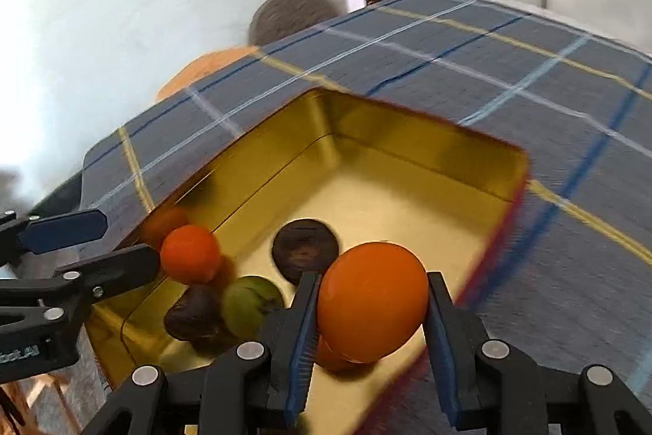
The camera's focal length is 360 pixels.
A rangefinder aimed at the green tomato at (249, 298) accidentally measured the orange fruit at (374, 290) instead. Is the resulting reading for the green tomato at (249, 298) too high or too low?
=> too low
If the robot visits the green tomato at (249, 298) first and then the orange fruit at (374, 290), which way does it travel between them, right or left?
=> right
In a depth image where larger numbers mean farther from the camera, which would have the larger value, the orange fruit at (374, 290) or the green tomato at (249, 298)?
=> the green tomato
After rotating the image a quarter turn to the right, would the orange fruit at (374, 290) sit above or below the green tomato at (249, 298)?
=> below
